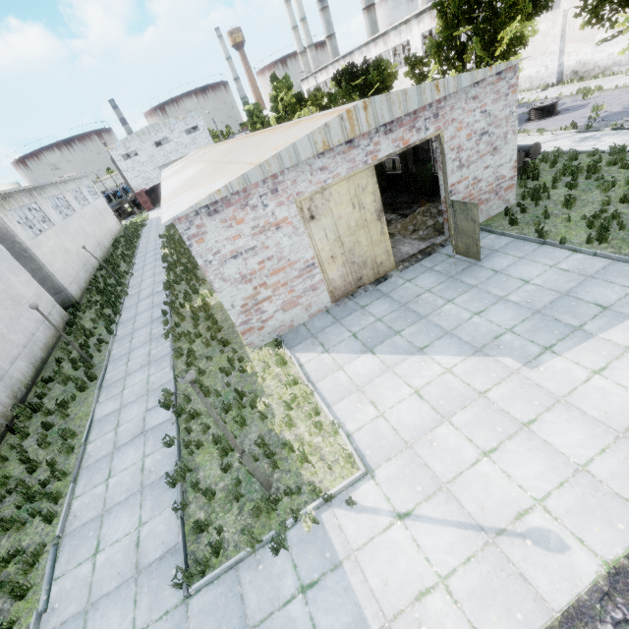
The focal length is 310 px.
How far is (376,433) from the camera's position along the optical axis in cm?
704

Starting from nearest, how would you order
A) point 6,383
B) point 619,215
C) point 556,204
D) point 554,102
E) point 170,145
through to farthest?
1. point 619,215
2. point 556,204
3. point 6,383
4. point 554,102
5. point 170,145

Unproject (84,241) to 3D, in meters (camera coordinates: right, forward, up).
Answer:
(-22.40, 30.56, 7.12)

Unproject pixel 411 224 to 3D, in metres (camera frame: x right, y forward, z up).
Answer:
(4.44, 14.44, 4.13)

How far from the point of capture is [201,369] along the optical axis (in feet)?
36.3

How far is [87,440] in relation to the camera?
10.2 meters

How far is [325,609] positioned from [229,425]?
4.81 metres

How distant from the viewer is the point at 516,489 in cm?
536

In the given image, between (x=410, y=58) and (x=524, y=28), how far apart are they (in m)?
5.21

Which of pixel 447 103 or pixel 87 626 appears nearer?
pixel 87 626

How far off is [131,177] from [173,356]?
6480 cm

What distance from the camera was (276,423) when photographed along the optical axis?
785 centimetres

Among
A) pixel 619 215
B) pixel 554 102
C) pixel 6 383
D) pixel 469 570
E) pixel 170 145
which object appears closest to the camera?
pixel 469 570

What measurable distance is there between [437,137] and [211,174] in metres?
8.20

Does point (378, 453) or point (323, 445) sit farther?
point (323, 445)

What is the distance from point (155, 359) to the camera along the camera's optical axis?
12977mm

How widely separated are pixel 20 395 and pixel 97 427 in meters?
6.36

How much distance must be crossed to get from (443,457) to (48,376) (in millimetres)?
16614

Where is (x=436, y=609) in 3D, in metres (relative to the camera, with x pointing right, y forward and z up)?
(1.76, 4.53, -4.26)

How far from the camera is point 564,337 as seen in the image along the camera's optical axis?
7406 mm

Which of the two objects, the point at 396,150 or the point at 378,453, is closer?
the point at 378,453

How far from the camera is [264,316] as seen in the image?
10.8m

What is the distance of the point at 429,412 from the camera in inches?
277
